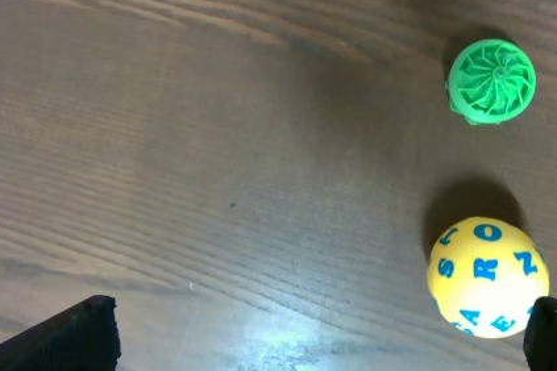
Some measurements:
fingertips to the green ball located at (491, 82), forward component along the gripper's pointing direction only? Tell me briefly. Approx. 0.183 m.
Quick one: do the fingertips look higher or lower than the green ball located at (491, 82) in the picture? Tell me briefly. In the picture, the fingertips appear lower than the green ball located at (491, 82).
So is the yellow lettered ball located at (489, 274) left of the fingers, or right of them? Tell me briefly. The yellow lettered ball located at (489, 274)? right.
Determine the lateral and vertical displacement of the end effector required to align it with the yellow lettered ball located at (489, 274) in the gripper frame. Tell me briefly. Move 0.090 m to the right and 0.072 m down.
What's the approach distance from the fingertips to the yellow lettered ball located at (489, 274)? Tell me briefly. Roughly 0.101 m ahead of the tips.
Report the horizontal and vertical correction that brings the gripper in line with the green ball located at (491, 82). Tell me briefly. Correction is 0.106 m to the right and 0.007 m up.
